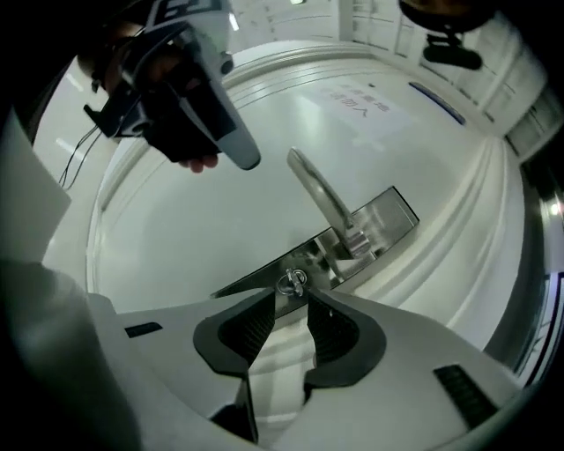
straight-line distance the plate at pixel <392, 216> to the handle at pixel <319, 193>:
12.6cm
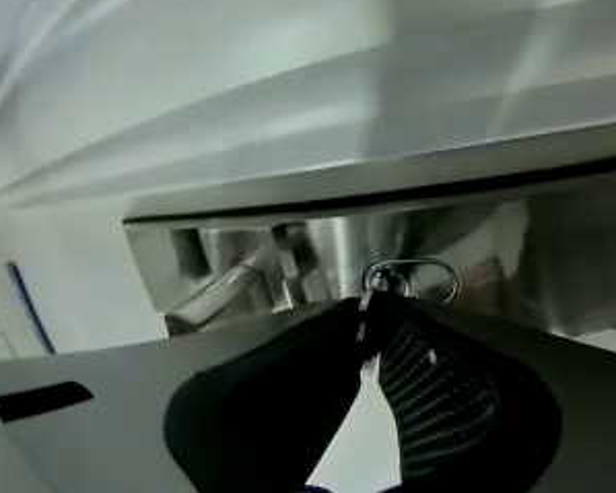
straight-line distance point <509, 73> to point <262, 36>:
7.2cm
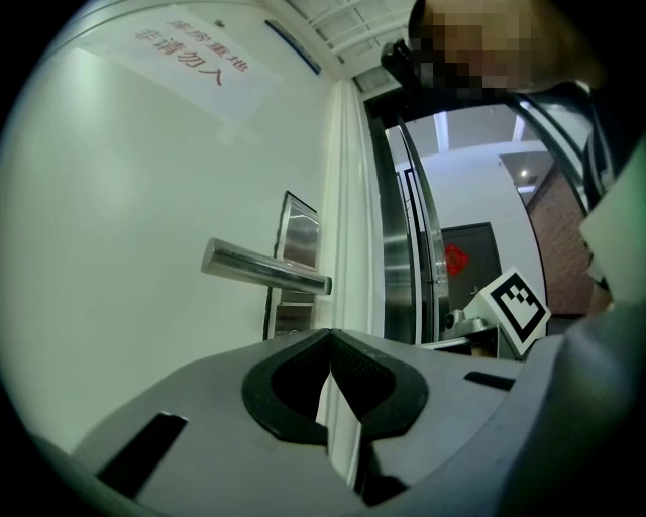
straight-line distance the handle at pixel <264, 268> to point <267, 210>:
11.6cm
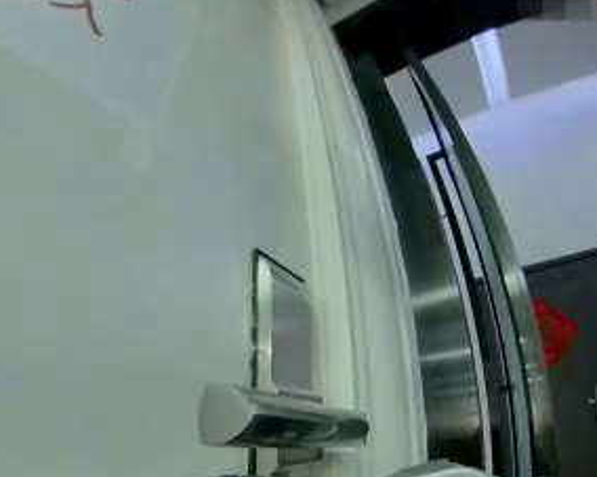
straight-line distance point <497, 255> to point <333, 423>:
56.8cm
